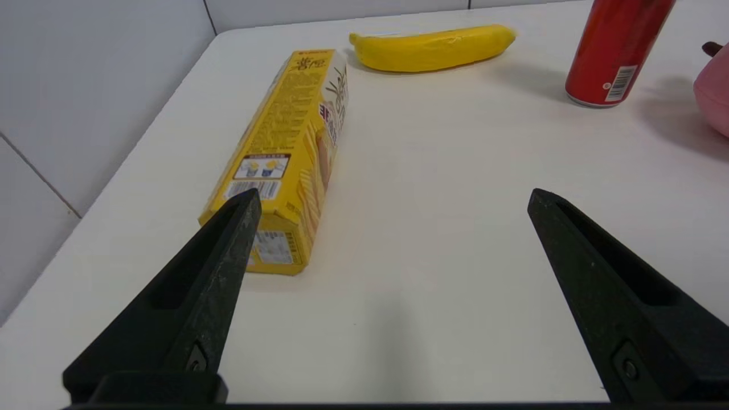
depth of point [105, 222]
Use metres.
0.298 m.

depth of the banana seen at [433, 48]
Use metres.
0.404 m.

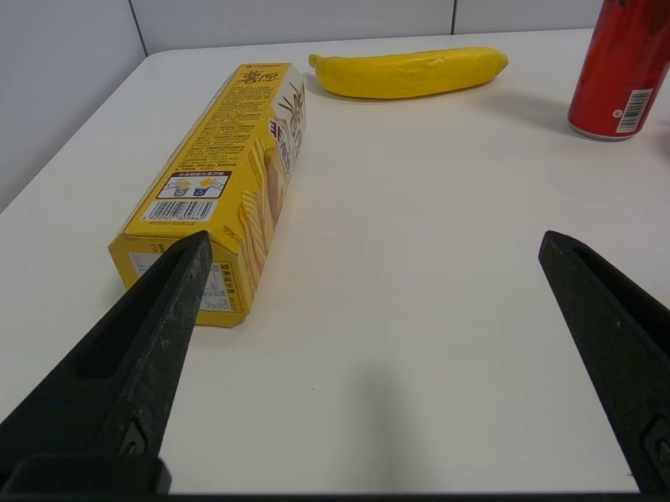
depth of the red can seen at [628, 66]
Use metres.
0.318 m.

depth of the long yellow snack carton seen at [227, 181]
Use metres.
0.221 m.

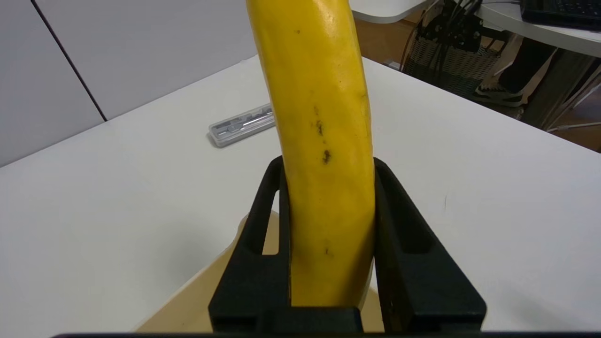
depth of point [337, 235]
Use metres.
0.098 m.

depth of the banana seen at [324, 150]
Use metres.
0.091 m.

